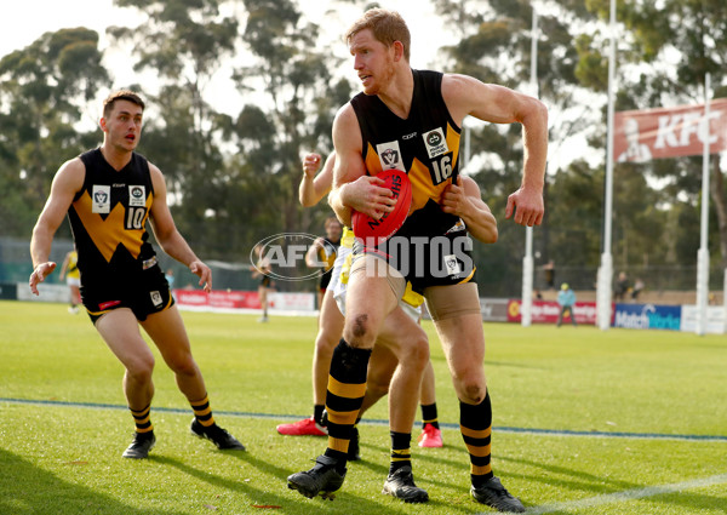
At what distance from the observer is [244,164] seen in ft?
167

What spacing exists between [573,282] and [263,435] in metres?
33.7

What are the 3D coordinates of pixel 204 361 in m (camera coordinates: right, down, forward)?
(-2.38, 1.55, 13.54)

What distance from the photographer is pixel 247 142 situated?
49.4 m

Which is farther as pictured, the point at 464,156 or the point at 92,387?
the point at 464,156

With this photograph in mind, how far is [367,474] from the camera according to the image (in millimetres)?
5250

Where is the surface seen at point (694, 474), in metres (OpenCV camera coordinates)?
(1.97, 1.29, 5.38)

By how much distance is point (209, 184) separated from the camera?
50844mm

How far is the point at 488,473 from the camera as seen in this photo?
4.61 metres

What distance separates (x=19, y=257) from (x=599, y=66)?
97.5ft

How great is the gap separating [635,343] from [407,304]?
18436mm

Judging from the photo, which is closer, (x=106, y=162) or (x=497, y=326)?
(x=106, y=162)

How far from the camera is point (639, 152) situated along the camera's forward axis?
91.2 feet

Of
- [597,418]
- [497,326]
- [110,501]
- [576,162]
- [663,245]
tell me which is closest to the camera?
[110,501]

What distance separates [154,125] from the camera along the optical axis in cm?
4966

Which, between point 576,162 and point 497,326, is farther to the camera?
point 576,162

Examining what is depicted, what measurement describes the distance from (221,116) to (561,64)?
18489mm

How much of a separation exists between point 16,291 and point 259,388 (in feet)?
122

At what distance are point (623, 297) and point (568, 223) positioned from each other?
13.3 metres

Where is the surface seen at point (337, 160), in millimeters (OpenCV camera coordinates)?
(-131, -486, 4551)

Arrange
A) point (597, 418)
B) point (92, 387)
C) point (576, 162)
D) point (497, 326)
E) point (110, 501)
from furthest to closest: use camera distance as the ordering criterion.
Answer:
point (576, 162)
point (497, 326)
point (92, 387)
point (597, 418)
point (110, 501)

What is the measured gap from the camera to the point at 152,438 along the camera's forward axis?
5.73 m

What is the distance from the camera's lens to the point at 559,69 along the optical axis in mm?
46844
